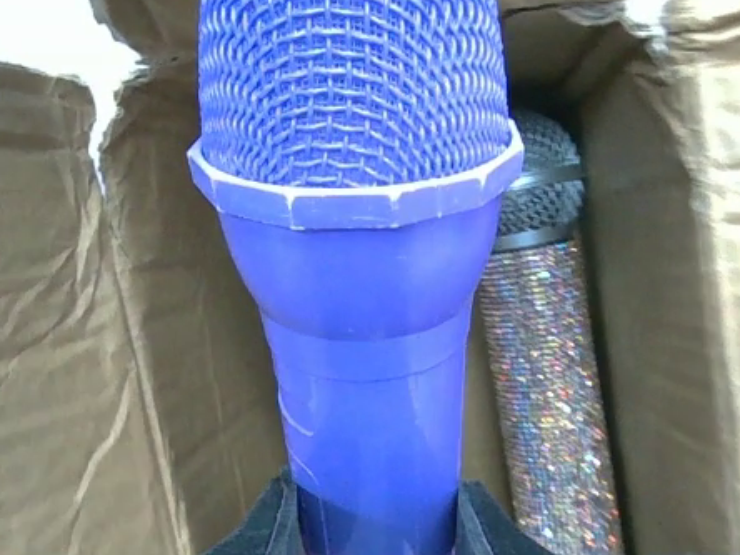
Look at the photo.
- With point (465, 535) as zero, what's the depth of point (89, 527), in centimetres?
- 6.0 cm
- Camera distance of point (45, 524), in centimetres?
- 15.8 cm
- Give the depth of point (149, 315) relative to the camera. [centimetres]
- 19.0 cm
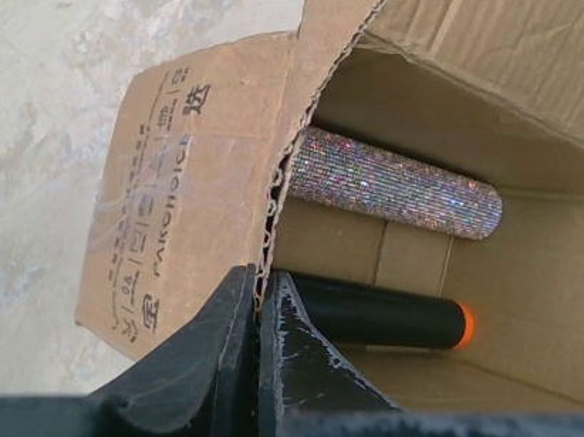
- With point (473, 44) as zero, what's the depth of point (91, 166), in centimetres?
- 26.0 cm
- Camera distance of point (326, 153), in centimetres?
- 29.0 cm
- Give the depth of point (226, 4) relative to the camera. [centimetres]
- 45.9 cm
